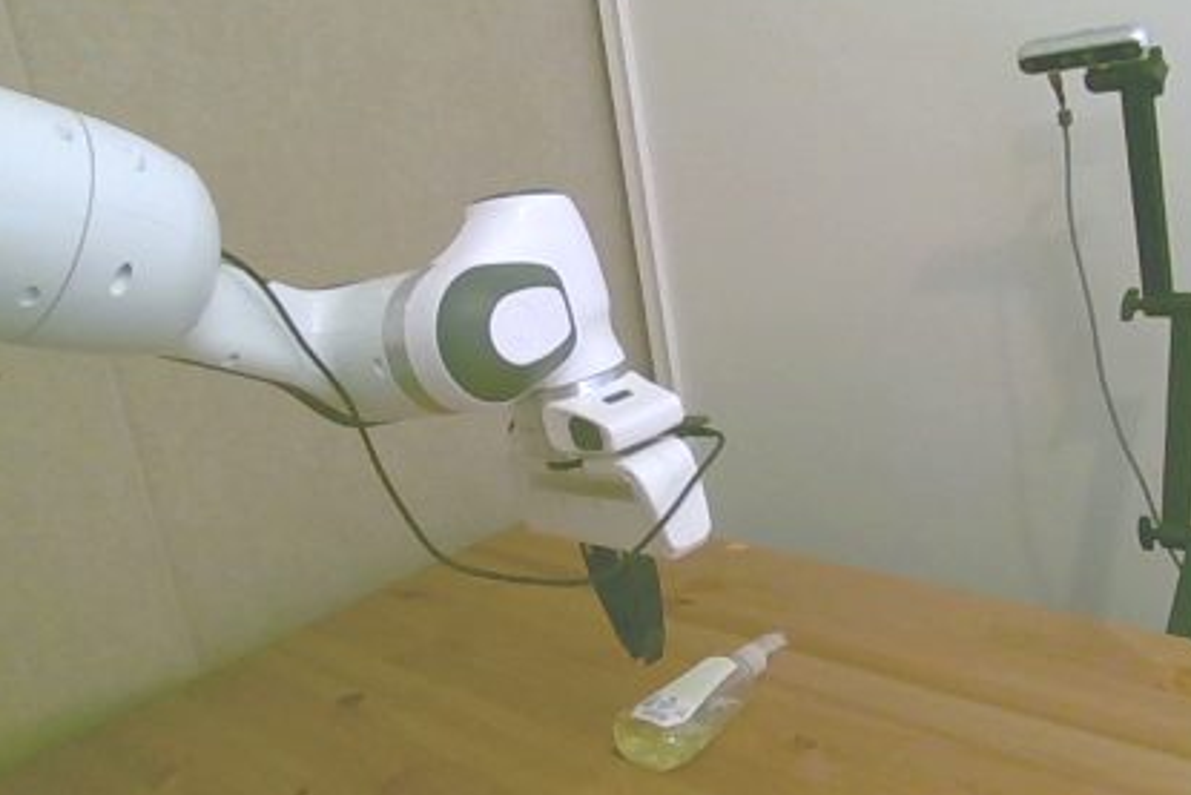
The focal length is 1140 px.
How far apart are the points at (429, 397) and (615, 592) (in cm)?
22.4
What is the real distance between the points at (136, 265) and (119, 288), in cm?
1.2
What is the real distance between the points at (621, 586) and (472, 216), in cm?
28.2
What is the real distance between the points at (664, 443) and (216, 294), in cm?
28.5
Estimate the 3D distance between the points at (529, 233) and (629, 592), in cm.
26.5
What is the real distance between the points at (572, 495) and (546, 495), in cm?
3.8
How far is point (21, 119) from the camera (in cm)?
47.2
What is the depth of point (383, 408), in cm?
72.8
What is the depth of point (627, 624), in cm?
84.2
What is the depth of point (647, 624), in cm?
82.7
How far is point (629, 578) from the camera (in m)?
0.809
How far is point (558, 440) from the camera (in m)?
0.766
